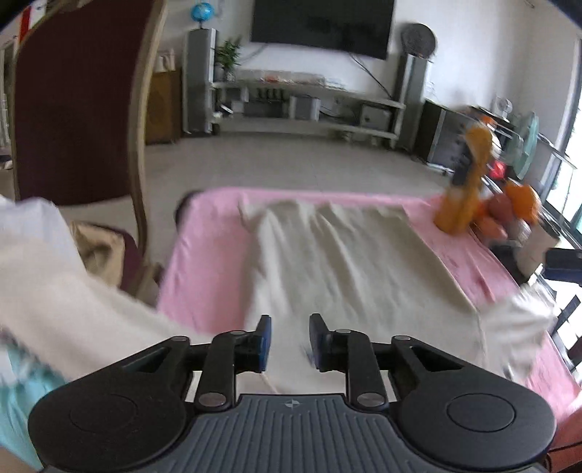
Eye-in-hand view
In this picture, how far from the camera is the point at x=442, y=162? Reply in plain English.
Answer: In camera coordinates, the point at x=442, y=162 has a depth of 207.8 centimetres.
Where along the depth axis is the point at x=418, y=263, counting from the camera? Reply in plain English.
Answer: The camera sees the point at x=418, y=263 at a depth of 46.5 centimetres.
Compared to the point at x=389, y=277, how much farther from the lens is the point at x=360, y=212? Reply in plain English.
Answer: How much farther the point at x=360, y=212 is than the point at x=389, y=277 from the camera: 14.7 centimetres.
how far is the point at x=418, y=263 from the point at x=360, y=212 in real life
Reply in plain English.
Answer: As the crow flies, the point at x=360, y=212 to the point at x=418, y=263 is 17.9 centimetres.
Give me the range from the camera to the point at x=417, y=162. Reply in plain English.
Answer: The distance from the camera to the point at x=417, y=162 is 212.9 centimetres.
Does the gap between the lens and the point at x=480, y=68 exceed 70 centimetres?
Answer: Yes.
